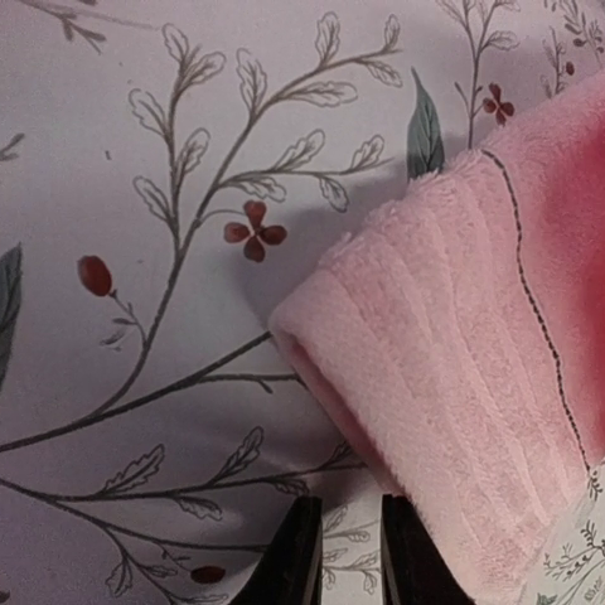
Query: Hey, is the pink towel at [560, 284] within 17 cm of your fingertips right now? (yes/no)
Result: Yes
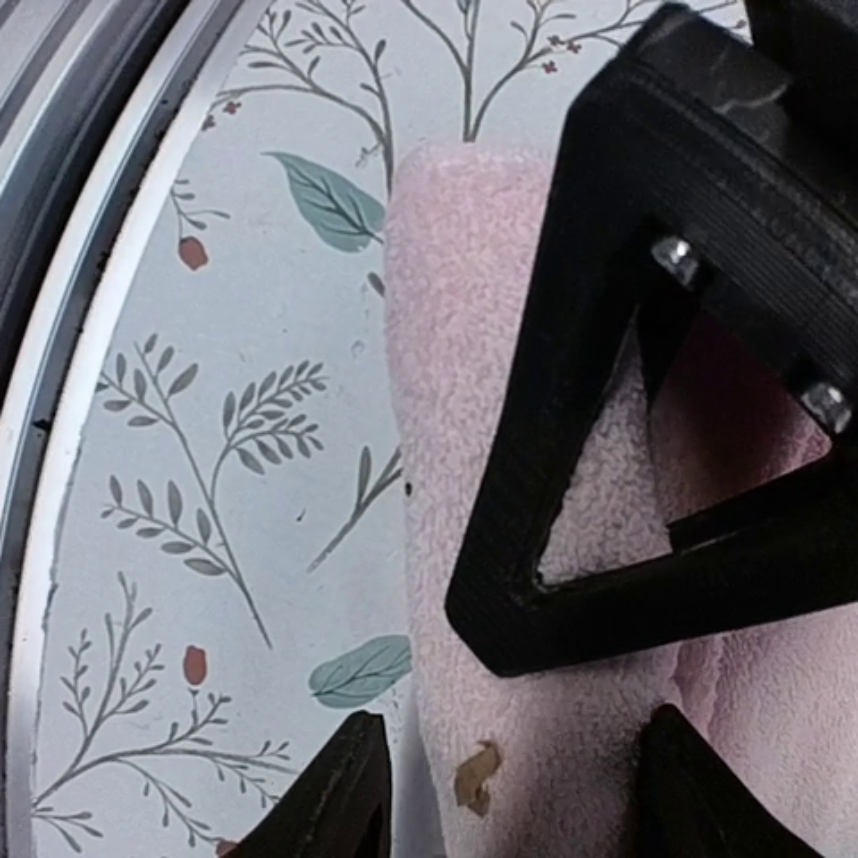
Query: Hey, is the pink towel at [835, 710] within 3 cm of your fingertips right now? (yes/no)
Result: No
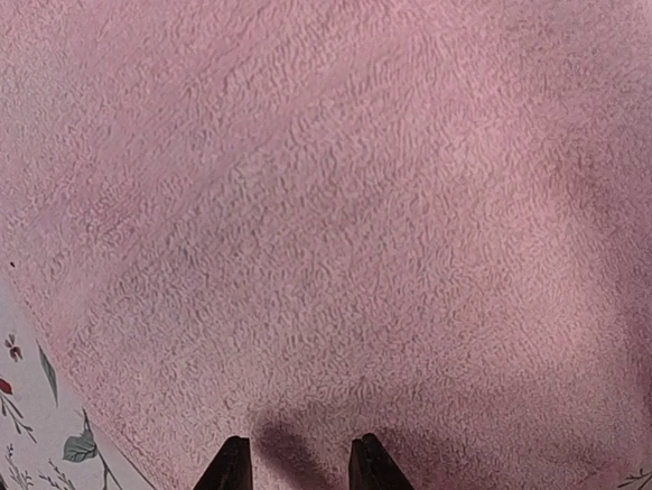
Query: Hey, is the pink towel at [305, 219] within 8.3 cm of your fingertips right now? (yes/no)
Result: Yes
